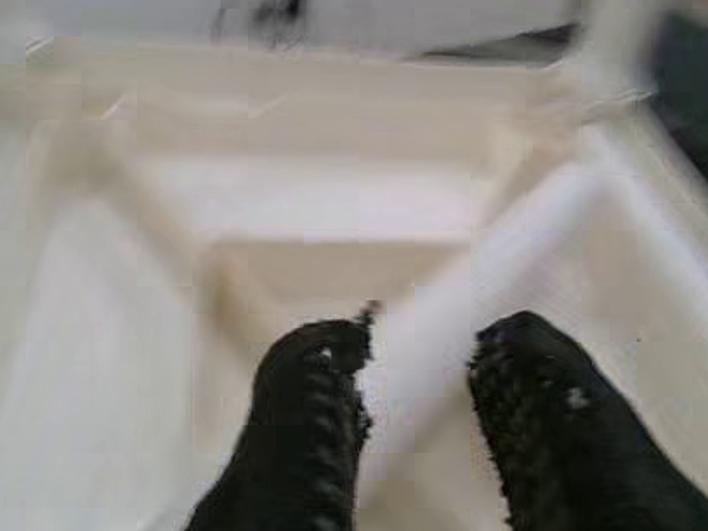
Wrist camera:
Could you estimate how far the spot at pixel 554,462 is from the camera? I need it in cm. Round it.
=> 7 cm
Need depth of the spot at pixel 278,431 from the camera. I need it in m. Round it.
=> 0.07 m
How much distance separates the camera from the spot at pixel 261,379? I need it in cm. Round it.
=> 8 cm
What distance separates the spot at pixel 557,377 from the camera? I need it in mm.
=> 78 mm
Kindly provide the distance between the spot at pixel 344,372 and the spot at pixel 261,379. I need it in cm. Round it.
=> 1 cm
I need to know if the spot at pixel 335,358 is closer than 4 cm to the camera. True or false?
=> False
